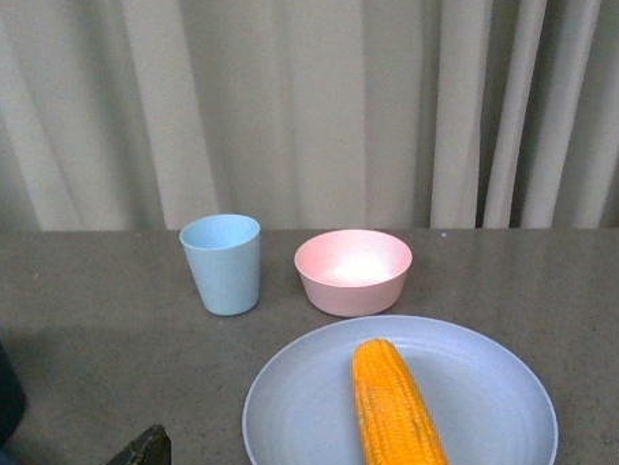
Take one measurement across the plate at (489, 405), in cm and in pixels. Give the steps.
True size ≈ 21.5 cm
Opposite edges: (243, 431), (558, 431)
Size in pixels = 558 - 243 = 315 px
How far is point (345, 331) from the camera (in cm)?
47.5
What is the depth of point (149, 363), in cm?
48.4
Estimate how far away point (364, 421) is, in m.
0.37
